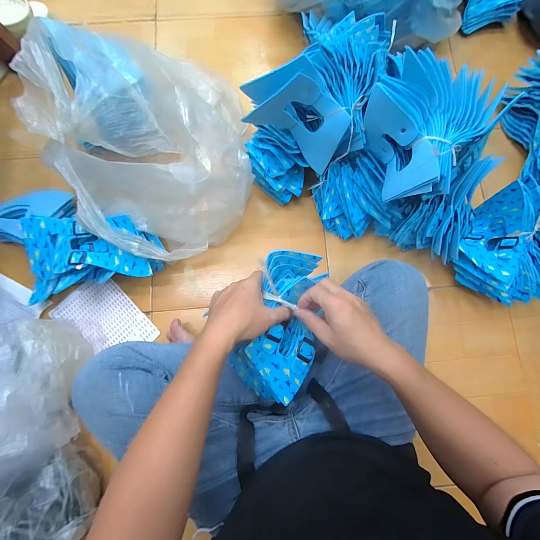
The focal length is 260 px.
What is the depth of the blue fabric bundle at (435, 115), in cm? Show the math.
Edge pixels: (427, 49), (427, 193)
Actual span ≈ 24.8 cm
Apparent span = 193 - 49 = 144 px
Distance = focal length * actual span / apparent span = 260 * 24.8 / 144 = 44.8 cm
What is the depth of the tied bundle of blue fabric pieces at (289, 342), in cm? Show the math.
Edge pixels: (312, 254), (259, 397)
Actual span ≈ 23.4 cm
Apparent span = sqrt((312 - 259)^2 + (397 - 254)^2) = 153 px
Distance = focal length * actual span / apparent span = 260 * 23.4 / 153 = 39.8 cm
